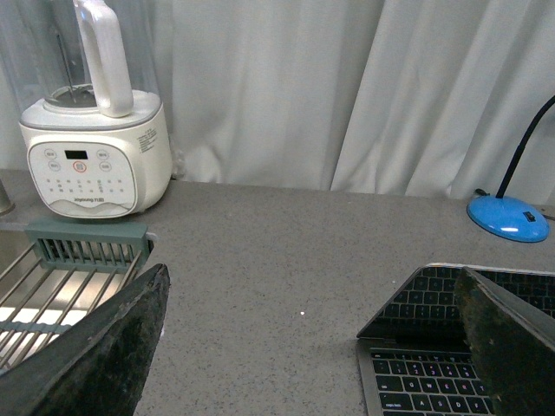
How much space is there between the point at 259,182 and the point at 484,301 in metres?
0.635

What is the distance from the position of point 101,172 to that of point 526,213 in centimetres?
73.1

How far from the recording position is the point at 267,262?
52.2 centimetres

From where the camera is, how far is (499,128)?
63.1 cm

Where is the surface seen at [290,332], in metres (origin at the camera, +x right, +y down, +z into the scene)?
(0.017, 0.146, 0.420)

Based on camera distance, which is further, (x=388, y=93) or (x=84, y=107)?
(x=388, y=93)

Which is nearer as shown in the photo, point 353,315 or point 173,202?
point 353,315

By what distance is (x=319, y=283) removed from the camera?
49.0 cm

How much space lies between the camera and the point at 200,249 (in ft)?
1.766

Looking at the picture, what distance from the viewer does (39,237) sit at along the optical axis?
56.6cm

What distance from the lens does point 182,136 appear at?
694 millimetres

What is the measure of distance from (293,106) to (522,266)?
46.1cm

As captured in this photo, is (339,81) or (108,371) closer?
(108,371)

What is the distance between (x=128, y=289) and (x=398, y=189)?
0.702 m

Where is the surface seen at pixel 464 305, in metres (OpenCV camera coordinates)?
(0.051, 0.025, 0.093)

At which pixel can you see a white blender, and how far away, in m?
[91,139], 0.490 m

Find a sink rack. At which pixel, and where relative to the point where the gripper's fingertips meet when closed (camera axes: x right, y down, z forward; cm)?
[61, 277], offset (-37.2, 9.1, 47.3)

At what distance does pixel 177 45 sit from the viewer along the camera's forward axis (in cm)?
59.2

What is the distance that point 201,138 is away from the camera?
0.708m
